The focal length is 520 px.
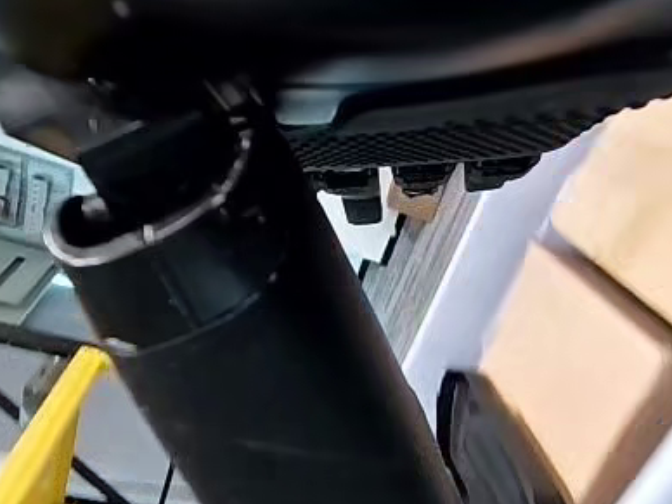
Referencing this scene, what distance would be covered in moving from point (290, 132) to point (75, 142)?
25 millimetres

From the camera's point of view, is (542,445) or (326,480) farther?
(542,445)

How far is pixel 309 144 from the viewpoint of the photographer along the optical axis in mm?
75

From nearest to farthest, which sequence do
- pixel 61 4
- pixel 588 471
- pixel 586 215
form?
1. pixel 61 4
2. pixel 588 471
3. pixel 586 215

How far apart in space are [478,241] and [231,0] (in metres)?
0.59

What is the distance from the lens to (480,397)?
572 millimetres

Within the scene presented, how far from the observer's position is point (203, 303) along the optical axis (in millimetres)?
57

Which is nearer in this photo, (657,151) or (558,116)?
(558,116)

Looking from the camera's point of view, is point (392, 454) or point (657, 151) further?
point (657, 151)

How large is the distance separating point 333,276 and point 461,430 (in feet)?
1.89

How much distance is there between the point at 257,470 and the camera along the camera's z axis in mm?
64

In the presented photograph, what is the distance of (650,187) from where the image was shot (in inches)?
17.81

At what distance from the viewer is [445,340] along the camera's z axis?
2.158 feet

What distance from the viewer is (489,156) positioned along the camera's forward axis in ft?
0.28

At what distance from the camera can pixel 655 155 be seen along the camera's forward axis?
0.46m

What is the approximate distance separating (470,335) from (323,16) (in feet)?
2.08

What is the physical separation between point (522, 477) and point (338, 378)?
465 mm

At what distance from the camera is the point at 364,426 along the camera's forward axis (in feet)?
0.21

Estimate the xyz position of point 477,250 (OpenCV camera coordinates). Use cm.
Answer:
(17.0, -0.2, 61.9)

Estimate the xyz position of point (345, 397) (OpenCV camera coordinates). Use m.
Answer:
(0.001, 0.018, 0.064)

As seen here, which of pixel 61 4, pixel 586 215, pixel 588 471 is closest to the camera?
pixel 61 4

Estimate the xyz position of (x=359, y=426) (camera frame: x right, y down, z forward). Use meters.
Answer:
(0.003, 0.022, 0.065)
